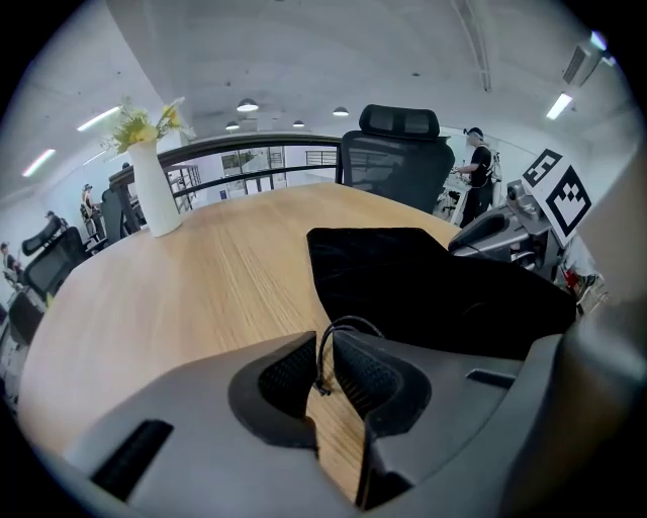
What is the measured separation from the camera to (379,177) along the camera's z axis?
0.645 metres

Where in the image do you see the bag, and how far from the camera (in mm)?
(425, 284), 168 mm

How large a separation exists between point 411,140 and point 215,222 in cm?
80.6

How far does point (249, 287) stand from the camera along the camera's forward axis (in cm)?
16.9

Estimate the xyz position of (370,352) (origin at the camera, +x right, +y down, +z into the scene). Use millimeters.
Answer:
(24, 49, 69)

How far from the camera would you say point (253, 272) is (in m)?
0.191

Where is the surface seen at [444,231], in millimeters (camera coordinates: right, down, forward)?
(286, -63, 307)

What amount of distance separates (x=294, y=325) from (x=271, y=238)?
0.173 metres

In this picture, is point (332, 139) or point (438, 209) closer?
point (332, 139)

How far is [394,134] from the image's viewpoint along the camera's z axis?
54.1 centimetres

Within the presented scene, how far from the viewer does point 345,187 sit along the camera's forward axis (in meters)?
0.603

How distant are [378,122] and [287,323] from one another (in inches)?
32.96

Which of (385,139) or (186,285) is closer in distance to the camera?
(186,285)

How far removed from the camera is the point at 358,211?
0.371m

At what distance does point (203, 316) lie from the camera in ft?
0.437

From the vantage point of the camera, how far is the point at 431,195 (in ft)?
1.897

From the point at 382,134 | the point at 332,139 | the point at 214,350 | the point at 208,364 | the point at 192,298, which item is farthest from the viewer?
the point at 332,139

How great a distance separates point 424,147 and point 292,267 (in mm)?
754
